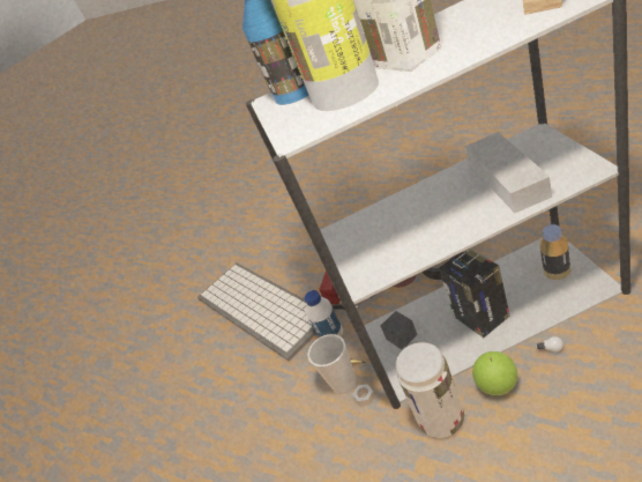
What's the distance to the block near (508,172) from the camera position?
816 millimeters

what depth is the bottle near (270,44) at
689 millimeters

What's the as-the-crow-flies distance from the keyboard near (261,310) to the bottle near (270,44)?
658 millimeters

